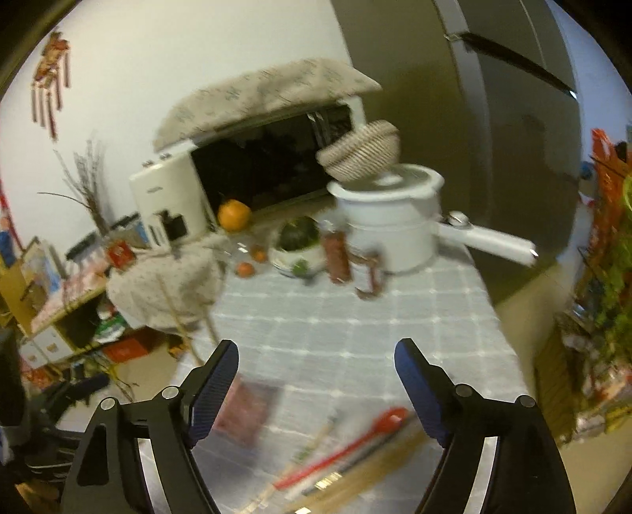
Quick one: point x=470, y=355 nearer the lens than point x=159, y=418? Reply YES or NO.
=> NO.
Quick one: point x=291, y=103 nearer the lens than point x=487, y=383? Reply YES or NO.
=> NO.
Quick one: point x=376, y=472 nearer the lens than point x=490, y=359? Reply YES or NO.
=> YES.
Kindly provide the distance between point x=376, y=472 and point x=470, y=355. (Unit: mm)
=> ~212 mm.
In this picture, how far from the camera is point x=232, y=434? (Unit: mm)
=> ~283 mm.
